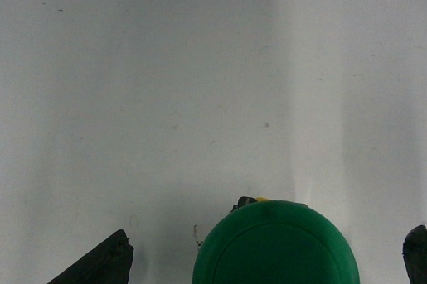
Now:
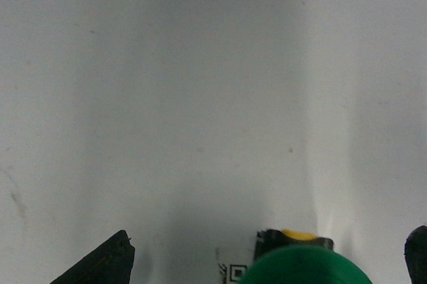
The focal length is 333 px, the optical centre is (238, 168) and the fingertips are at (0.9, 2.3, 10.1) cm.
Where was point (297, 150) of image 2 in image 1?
[273, 125]
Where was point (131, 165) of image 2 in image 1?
[104, 145]
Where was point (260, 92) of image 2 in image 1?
[235, 68]
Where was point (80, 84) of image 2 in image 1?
[49, 65]
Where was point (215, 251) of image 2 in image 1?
[193, 228]
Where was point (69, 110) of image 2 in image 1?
[38, 92]
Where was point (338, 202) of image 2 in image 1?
[316, 175]
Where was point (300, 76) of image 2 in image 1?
[275, 51]
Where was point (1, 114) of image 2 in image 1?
out of view
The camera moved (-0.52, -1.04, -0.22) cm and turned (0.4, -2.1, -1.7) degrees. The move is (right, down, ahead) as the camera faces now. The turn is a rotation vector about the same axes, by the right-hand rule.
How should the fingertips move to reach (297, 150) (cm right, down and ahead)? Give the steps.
Match in image 1: (273, 125)
Lens distortion: small
With the camera's turn undone = (273, 125) rotated by (-0.4, 2.1, 1.7) degrees = (287, 128)
Parallax in y = 128 − 150 = -22 px
Pixels from centre = 128 − 168 = -40 px
Depth = (focal length × move down − pixels from centre × move ahead) ÷ parallax = (333 × (-1.04) − (-40) × (-0.22)) ÷ (-22) = (-346.32 − 8.8) ÷ (-22) = -355.12 ÷ (-22) = 16.1 cm
Right of the camera = (x − centre x) × depth ÷ focal length = (297 − 238) × 16.1 ÷ 333 = 2.9 cm
Down from the camera = (y − centre y) × depth ÷ focal length = (150 − 168) × 16.1 ÷ 333 = -0.9 cm
Offset = (right, down, depth) − fingertips = (2.9, -0.9, 16.1) − (0.9, 2.3, 10.1) = (2.0, -3.2, 6.0) cm
Between the fingers? no
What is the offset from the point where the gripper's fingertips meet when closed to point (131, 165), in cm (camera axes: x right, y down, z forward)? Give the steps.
Match in image 1: (104, 145)
Lens distortion: small
With the camera's turn undone = (104, 145) rotated by (-0.4, 2.1, 1.7) degrees = (119, 144)
Parallax in y = 144 − 165 = -21 px
Pixels from centre = 144 − 168 = -24 px
Depth = (focal length × move down − pixels from centre × move ahead) ÷ parallax = (333 × (-1.04) − (-24) × (-0.22)) ÷ (-21) = (-346.32 − 5.28) ÷ (-21) = -351.6 ÷ (-21) = 16.7 cm
Right of the camera = (x − centre x) × depth ÷ focal length = (131 − 238) × 16.7 ÷ 333 = -5.4 cm
Down from the camera = (y − centre y) × depth ÷ focal length = (165 − 168) × 16.7 ÷ 333 = -0.2 cm
Offset = (right, down, depth) − fingertips = (-5.4, -0.2, 16.7) − (0.9, 2.3, 10.1) = (-6.3, -2.5, 6.6) cm
Between the fingers? no
